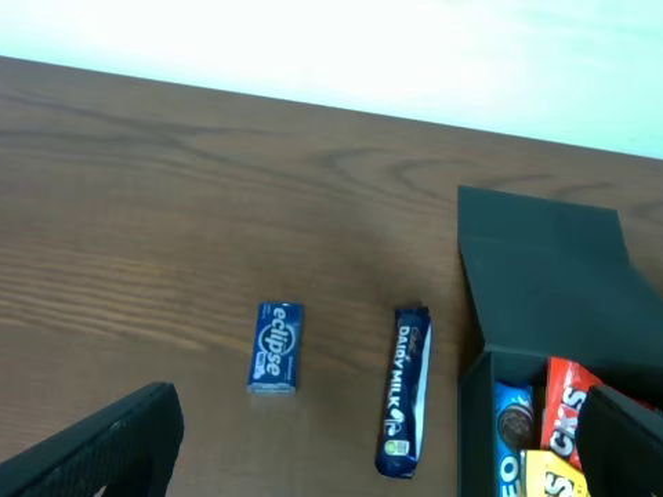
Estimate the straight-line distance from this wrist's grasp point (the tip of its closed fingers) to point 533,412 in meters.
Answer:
0.305

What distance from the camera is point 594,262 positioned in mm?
467

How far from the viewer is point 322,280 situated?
1.491 feet

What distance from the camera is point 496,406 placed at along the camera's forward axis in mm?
345

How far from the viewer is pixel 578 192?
0.535 m

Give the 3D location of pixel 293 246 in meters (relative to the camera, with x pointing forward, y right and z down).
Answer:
(0.476, -0.038, -0.002)

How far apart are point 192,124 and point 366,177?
0.226 m

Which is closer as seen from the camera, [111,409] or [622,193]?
[111,409]

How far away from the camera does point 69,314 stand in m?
0.428

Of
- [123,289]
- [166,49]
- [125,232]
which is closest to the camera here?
[123,289]

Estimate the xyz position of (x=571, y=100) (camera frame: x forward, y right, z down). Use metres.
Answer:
(0.557, 0.314, -0.195)

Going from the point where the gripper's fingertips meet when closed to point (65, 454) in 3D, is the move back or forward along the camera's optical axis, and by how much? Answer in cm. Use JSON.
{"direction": "back", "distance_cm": 2.7}

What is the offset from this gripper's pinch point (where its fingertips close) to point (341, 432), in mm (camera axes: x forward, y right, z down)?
(280, 1, 120)

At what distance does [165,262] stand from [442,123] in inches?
15.54

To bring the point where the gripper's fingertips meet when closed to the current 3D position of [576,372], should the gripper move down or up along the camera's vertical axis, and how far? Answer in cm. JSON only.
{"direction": "down", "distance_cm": 6.0}

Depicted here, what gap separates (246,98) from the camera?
1.977 ft

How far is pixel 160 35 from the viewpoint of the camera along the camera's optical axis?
57.9 cm

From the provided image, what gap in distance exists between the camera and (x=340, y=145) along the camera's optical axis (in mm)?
561

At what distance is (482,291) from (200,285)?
268 mm

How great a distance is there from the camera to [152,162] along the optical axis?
21.01 inches

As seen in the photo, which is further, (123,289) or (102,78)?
(102,78)

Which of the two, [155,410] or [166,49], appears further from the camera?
[166,49]

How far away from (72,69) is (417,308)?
1.795 feet

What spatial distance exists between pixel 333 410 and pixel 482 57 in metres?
0.443

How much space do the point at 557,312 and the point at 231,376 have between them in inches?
11.54

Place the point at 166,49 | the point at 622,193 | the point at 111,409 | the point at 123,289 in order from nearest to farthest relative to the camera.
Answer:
the point at 111,409
the point at 123,289
the point at 622,193
the point at 166,49

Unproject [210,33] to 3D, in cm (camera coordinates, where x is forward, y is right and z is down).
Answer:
(56.8, -14.7, -26.5)
